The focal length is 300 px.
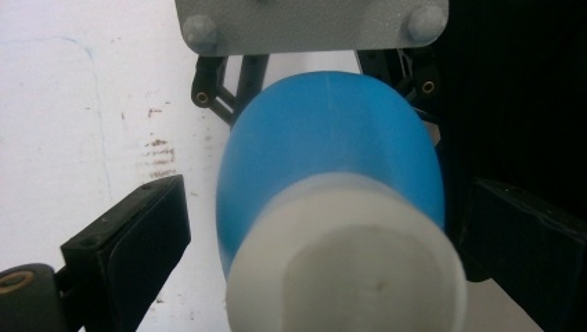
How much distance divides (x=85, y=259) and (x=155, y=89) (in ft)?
0.939

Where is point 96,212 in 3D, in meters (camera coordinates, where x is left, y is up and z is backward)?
(0.220, -0.051, -0.332)

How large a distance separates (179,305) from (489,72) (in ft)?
1.530

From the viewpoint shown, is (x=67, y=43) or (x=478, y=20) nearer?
(x=67, y=43)

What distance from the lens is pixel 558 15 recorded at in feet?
1.053

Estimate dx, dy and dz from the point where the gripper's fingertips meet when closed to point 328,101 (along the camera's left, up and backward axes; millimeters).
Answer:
(0, 25, 34)

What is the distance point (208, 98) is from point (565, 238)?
120mm

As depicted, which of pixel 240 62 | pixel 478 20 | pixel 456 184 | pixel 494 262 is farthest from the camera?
pixel 456 184

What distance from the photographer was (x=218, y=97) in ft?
0.425

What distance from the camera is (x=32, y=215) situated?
0.334 m

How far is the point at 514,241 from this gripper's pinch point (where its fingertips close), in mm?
64

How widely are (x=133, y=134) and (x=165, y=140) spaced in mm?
35

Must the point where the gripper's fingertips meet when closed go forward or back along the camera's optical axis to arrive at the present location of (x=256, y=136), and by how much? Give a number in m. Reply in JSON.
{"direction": "back", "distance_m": 0.029}

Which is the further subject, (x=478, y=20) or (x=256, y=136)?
(x=478, y=20)

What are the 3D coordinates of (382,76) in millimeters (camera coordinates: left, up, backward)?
(-32, 32, -109)

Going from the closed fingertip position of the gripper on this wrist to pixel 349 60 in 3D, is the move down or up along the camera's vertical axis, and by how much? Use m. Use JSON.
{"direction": "up", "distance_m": 0.118}

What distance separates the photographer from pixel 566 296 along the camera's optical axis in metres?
0.075

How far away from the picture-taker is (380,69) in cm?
10.6

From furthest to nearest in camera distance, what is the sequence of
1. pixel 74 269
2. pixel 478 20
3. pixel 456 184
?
1. pixel 456 184
2. pixel 478 20
3. pixel 74 269

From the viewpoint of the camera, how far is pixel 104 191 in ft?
1.081

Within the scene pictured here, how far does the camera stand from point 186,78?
1.040ft

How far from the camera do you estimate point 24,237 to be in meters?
0.336

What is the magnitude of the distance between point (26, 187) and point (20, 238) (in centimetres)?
6.0

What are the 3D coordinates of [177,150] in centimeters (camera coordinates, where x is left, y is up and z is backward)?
(12.5, 1.8, -32.4)

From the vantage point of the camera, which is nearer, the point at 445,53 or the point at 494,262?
the point at 494,262

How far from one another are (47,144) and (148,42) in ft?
0.521

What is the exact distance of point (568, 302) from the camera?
2.95 inches
